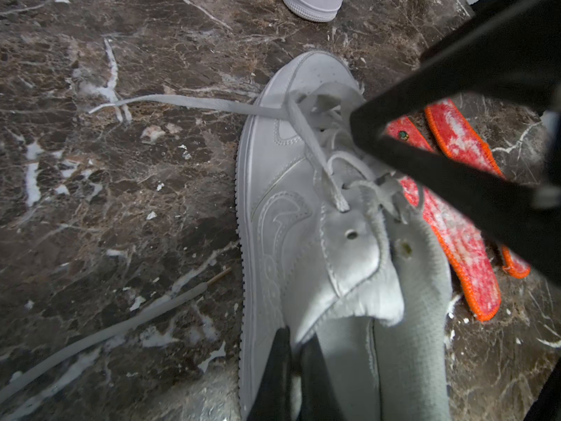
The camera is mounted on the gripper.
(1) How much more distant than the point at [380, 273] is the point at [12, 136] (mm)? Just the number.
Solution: 72
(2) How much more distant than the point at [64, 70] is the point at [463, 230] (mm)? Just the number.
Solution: 52
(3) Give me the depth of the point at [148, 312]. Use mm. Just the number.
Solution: 148
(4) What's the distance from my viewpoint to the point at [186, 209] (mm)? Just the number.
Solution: 171
